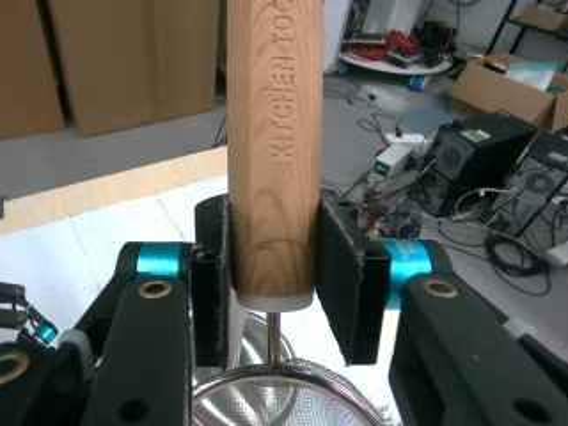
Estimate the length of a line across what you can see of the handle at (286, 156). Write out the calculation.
Physical span ≈ 2.2 cm
Opposite edges: (229, 156), (320, 156)
Span in pixels = 320 - 229 = 91 px
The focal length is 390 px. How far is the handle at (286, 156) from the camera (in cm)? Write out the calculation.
Distance = focal length · physical span / span in pixels = 390 · 2.2 / 91 = 9.4 cm
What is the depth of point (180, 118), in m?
2.145
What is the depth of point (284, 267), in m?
0.096
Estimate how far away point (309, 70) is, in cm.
9.1
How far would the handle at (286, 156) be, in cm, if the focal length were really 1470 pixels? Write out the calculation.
Distance = focal length · physical span / span in pixels = 1470 · 2.2 / 91 = 35.5 cm
